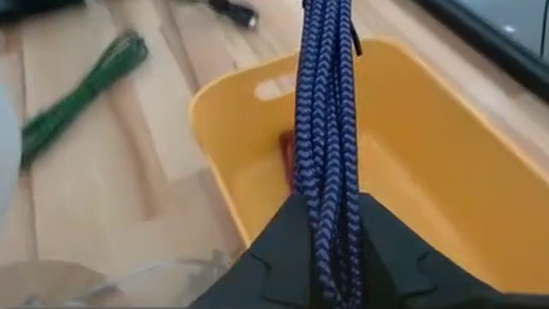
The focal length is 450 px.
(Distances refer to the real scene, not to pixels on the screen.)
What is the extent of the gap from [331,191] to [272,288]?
0.113 ft

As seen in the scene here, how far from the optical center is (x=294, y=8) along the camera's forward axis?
0.468 m

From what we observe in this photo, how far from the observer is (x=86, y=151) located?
35.1 cm

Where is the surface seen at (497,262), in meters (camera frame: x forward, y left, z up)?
(0.250, -0.125, -0.061)

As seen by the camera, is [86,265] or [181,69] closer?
[86,265]

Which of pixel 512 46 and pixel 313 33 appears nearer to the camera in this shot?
pixel 313 33

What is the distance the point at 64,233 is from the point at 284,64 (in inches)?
7.31

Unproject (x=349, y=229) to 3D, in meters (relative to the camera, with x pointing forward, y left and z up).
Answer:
(0.088, -0.015, -0.015)

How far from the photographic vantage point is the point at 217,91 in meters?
0.268

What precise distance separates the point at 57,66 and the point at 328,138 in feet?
1.325

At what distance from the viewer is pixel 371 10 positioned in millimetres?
459

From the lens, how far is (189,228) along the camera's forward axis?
0.979ft

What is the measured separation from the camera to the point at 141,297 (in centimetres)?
26.9

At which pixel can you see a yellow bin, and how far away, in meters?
(491, 211), 0.246 meters

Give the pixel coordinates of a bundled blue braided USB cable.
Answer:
[326,94]

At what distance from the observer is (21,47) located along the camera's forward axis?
452 millimetres

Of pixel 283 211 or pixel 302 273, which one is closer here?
pixel 302 273

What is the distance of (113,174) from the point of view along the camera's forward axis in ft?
1.094

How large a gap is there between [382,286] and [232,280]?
2.4cm
